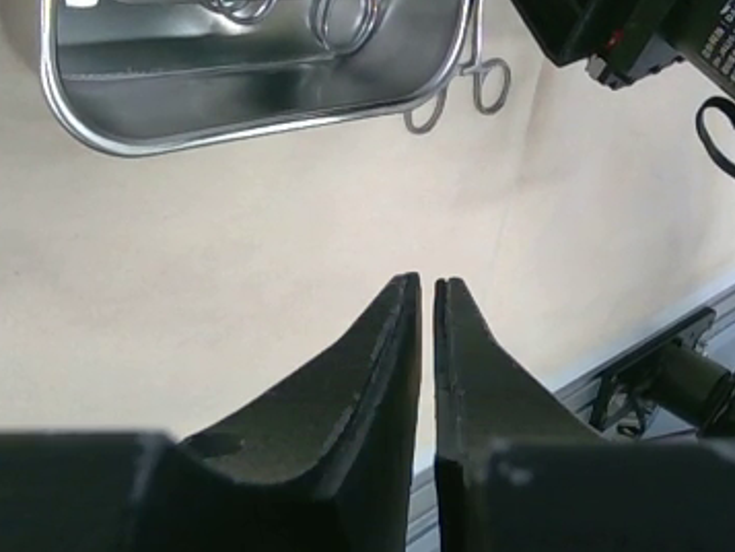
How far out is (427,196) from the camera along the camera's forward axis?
15.59 inches

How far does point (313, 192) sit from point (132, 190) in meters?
0.082

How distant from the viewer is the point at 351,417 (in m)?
0.085

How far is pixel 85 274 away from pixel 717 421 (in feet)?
1.890

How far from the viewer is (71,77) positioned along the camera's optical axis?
250 mm

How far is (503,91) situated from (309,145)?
120 millimetres

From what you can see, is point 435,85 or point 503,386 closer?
point 503,386

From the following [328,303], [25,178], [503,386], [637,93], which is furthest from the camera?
[637,93]

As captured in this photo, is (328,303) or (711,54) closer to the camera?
(711,54)

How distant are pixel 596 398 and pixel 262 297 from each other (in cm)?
41.3

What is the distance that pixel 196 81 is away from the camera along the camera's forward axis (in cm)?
27.7

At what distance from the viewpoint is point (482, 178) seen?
16.53 inches

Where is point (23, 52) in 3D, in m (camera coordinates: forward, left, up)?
(0.237, 0.098, 0.064)

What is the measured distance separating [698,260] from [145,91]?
1.904 ft

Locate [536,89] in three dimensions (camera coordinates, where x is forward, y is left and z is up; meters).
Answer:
(0.417, -0.090, 0.099)

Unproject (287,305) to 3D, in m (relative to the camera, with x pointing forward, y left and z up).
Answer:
(0.365, 0.034, -0.012)

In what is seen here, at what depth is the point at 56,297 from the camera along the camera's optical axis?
0.936 feet

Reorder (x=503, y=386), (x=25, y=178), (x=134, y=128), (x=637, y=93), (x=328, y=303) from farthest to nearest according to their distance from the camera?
(x=637, y=93) → (x=328, y=303) → (x=25, y=178) → (x=134, y=128) → (x=503, y=386)

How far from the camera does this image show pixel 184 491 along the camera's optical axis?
4.2 centimetres

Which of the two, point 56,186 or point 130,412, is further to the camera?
point 130,412

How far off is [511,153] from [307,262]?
0.448 ft

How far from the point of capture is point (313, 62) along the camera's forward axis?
0.309m

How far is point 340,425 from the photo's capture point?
8.3 centimetres
